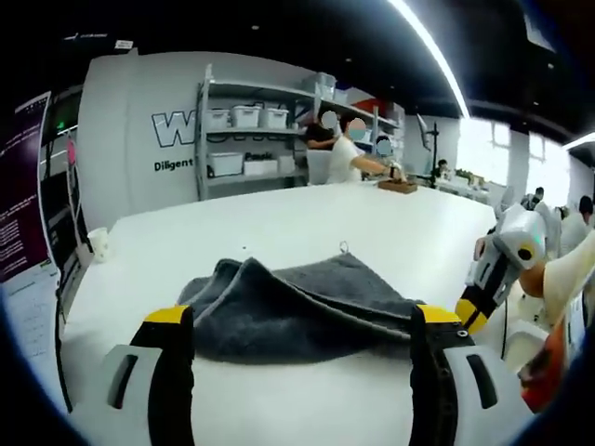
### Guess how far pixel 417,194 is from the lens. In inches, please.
approx. 50 in

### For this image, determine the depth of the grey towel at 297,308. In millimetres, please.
approx. 252 mm

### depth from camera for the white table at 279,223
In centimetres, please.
approx. 65 cm

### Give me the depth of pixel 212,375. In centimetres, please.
approx. 16 cm

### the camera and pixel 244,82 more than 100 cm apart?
yes

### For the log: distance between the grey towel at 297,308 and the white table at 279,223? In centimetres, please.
approx. 42 cm

